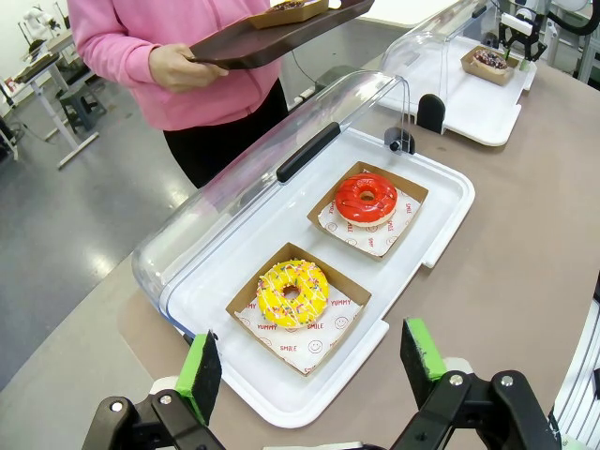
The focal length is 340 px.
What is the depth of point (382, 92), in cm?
40.1
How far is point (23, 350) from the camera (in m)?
1.470
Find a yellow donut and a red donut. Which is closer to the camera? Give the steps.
Yellow donut: pixel (291, 313), depth ≈ 41.3 cm
Red donut: pixel (366, 197), depth ≈ 50.2 cm
Comparison: 41.3 < 50.2
Closer: yellow donut
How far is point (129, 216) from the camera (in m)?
1.938
